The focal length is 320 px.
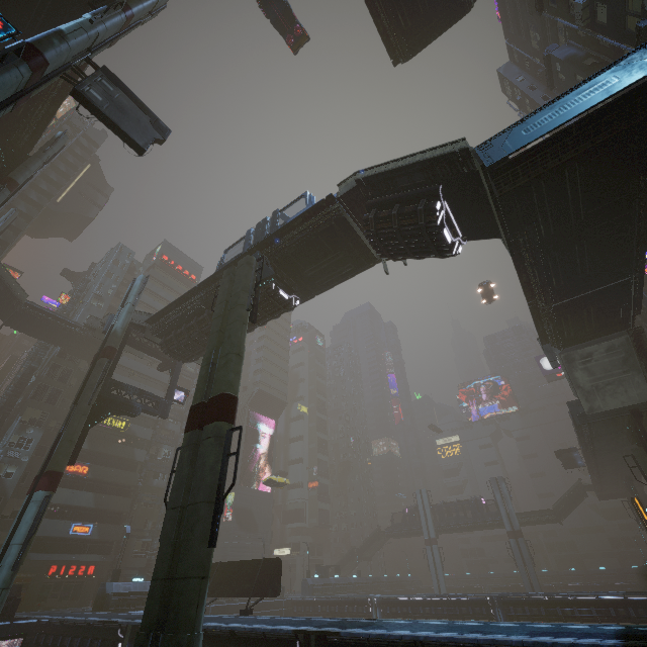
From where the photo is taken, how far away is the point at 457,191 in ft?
47.2

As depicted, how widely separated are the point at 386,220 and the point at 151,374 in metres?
47.5

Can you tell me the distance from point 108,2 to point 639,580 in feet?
310

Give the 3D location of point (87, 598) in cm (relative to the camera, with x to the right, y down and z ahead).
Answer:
(-2691, 3140, 3688)

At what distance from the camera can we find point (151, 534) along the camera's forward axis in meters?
42.9

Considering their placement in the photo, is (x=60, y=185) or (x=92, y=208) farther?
(x=92, y=208)

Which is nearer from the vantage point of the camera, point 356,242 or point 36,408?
point 356,242

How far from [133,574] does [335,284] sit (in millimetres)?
45002

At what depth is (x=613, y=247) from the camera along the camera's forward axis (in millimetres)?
16062

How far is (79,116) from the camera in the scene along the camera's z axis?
57.8 metres

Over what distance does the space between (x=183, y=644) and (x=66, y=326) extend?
42391 mm

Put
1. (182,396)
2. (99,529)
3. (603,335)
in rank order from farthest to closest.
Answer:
(99,529)
(182,396)
(603,335)

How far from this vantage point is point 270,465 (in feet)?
219

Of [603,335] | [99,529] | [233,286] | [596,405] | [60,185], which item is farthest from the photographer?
[60,185]

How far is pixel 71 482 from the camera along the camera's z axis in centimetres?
3762

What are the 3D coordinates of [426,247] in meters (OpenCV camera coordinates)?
(5.01, -3.73, 15.80)

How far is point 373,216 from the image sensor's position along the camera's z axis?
16188 millimetres

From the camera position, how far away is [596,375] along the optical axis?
24.3m

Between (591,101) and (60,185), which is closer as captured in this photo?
(591,101)

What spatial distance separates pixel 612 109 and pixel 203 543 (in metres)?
18.8

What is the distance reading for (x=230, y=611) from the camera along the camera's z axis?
36969 mm

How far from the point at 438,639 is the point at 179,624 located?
798cm

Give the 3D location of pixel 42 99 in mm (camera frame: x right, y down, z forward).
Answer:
(-20203, -16126, 23297)
